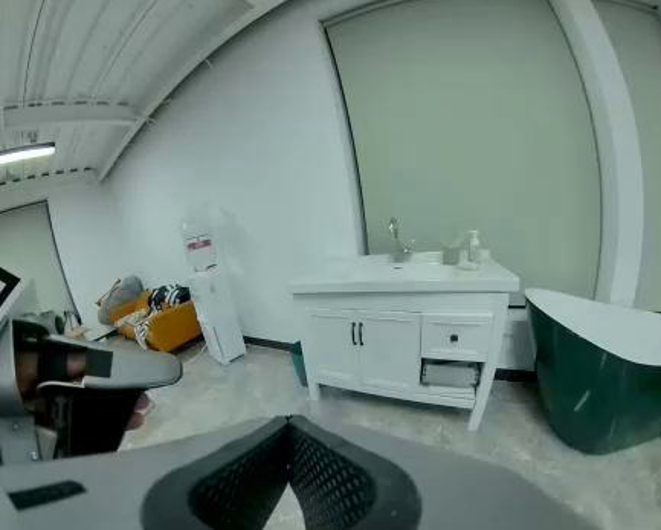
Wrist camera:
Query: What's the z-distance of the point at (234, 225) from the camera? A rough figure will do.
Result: 190 centimeters
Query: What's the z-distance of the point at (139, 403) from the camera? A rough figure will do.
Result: 13 centimeters
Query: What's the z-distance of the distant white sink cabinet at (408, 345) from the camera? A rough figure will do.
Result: 102 centimeters
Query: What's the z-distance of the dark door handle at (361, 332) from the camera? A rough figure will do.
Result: 110 centimeters
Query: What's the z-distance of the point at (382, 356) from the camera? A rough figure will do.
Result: 108 centimeters
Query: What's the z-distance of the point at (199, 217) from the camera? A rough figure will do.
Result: 178 centimeters
